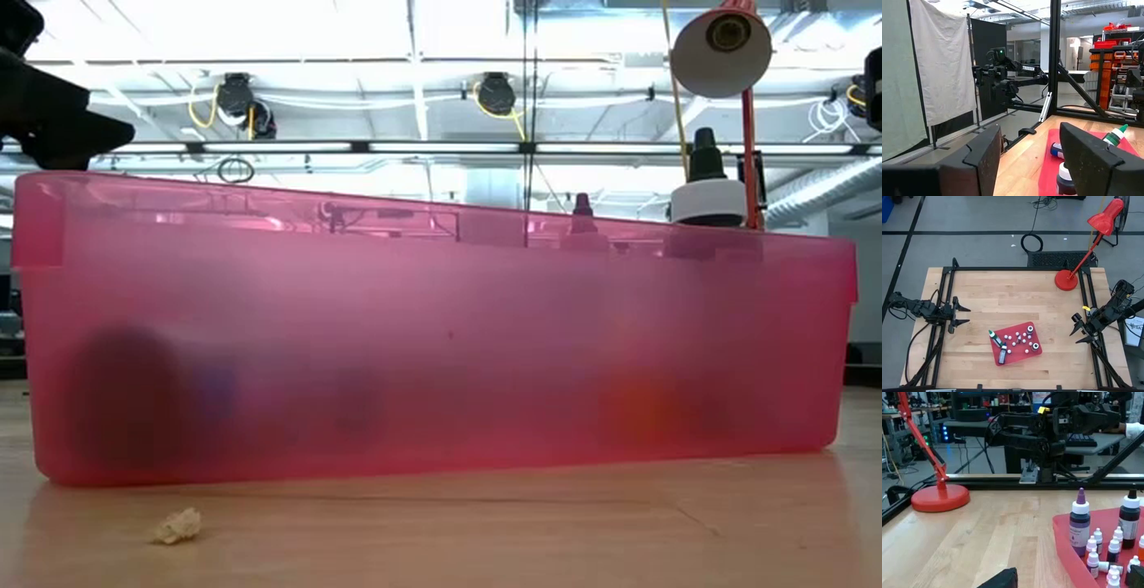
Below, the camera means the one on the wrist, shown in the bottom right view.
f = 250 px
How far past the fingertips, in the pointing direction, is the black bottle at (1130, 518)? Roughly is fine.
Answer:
329 mm
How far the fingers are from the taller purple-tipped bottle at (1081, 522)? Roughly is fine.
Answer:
315 mm
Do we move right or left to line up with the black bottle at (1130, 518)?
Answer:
right
